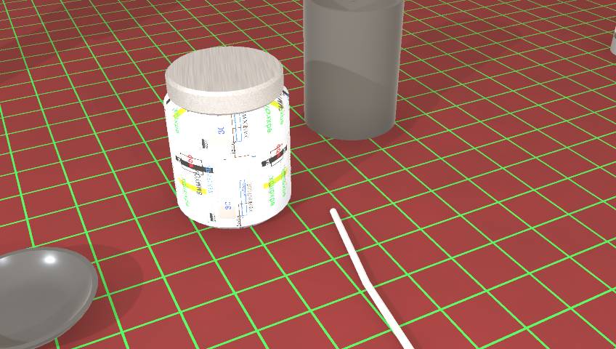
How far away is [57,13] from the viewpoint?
0.770 meters

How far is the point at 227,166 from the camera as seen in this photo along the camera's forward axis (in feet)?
1.265

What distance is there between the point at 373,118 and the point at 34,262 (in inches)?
10.46

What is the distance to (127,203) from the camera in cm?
44.3

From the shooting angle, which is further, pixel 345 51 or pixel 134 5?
pixel 134 5

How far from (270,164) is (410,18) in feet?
1.365

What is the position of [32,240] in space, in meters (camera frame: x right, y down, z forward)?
(-0.175, 0.042, 0.410)

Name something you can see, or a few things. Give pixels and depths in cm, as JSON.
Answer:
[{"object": "mug", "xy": [351, 66], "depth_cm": 47.9}, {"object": "jar", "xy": [229, 135], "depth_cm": 37.4}]

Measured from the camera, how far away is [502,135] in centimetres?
51.9

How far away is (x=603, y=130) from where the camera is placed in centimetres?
52.5

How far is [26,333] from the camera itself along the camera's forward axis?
1.112 ft

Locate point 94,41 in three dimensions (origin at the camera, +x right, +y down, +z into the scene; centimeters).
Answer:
(-23.0, -14.3, 69.5)

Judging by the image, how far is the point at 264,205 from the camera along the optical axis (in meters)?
0.410

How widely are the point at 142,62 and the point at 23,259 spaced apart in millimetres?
315

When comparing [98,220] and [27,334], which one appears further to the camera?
[98,220]

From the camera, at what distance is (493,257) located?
39.4cm

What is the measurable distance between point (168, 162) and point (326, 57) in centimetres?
14.3

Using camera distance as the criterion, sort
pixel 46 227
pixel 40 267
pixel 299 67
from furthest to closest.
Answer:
pixel 299 67 > pixel 46 227 > pixel 40 267
